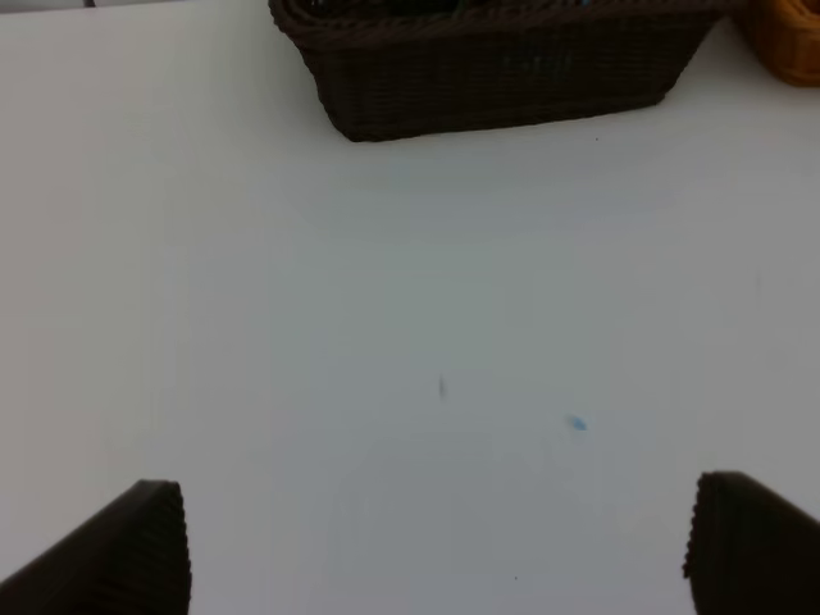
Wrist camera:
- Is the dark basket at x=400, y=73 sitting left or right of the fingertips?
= left
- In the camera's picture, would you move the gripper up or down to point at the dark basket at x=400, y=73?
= up
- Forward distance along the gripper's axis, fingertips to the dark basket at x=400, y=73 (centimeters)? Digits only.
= 41.3
